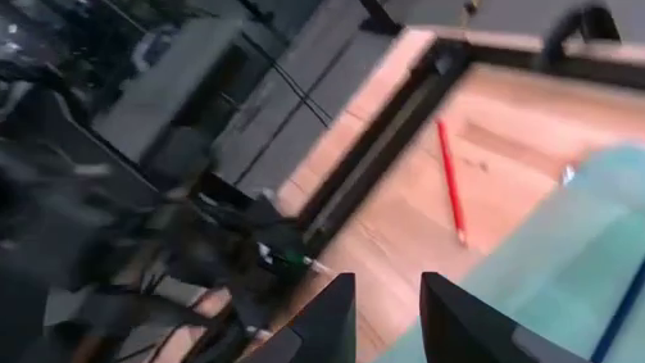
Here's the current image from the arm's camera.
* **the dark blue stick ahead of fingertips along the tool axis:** 157 millimeters
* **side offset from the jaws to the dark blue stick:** right by 187 millimeters
